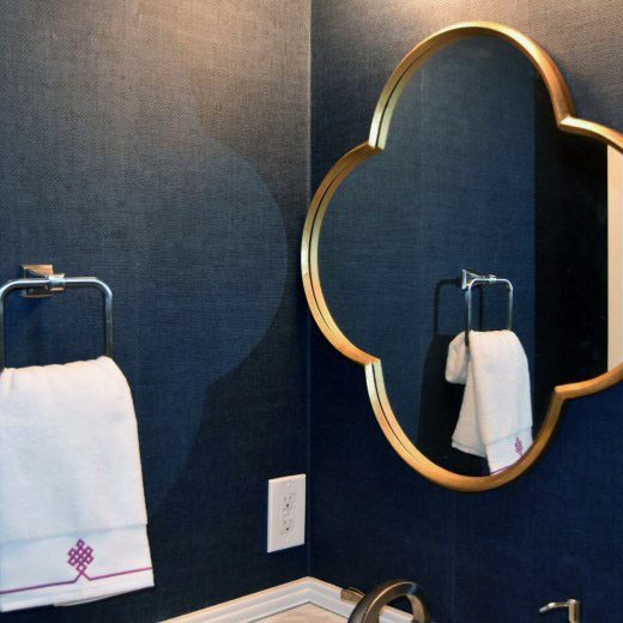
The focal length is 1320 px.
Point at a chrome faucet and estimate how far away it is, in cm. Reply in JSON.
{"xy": [385, 598], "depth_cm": 183.8}
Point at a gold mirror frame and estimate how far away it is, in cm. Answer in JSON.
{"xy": [564, 126], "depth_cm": 185.1}
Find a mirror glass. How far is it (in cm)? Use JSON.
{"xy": [488, 227], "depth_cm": 194.8}
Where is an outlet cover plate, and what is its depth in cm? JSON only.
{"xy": [286, 512], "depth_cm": 220.6}
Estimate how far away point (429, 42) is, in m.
2.030
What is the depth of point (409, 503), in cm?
207.4
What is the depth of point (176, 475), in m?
2.072
